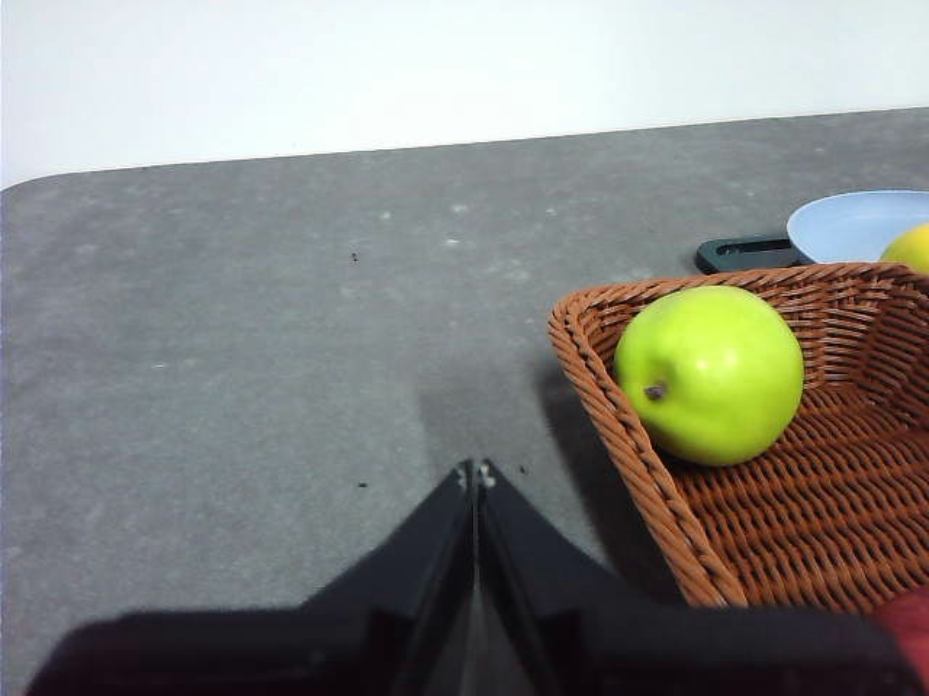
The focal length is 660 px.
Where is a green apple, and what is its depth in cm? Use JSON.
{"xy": [707, 363], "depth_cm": 24.5}
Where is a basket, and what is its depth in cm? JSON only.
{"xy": [817, 522], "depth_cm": 26.0}
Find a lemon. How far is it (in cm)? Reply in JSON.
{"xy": [907, 250], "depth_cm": 37.3}
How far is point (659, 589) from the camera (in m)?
0.25
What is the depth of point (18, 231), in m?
0.56
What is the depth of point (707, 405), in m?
0.24
